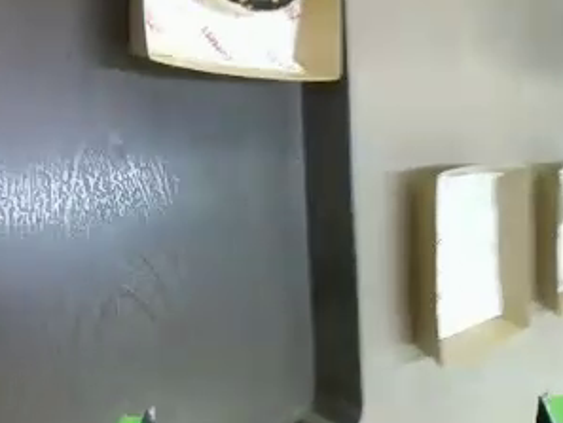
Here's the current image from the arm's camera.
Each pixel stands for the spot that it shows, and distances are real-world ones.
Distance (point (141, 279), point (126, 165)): 0.06 metres.
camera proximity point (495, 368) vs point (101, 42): Point (101, 42).
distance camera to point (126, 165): 0.35 metres.
